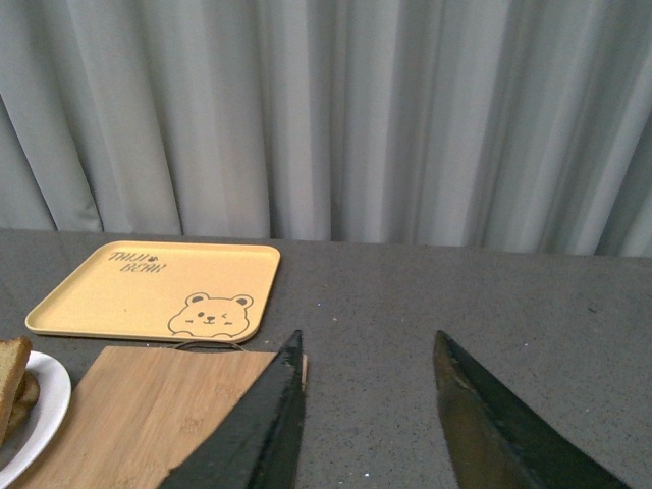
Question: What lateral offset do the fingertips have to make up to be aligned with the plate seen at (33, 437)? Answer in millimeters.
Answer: 282 millimeters to the left or so.

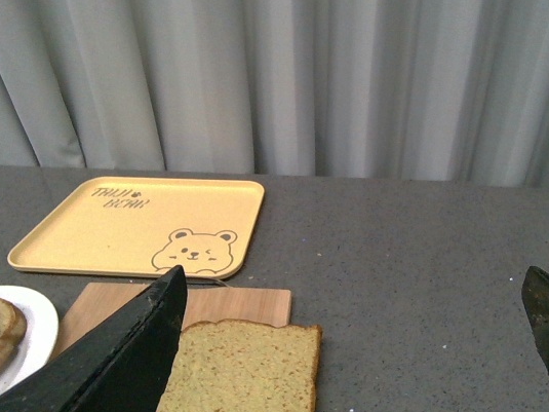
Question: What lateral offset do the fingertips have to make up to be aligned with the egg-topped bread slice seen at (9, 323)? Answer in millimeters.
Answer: 311 millimeters to the left or so.

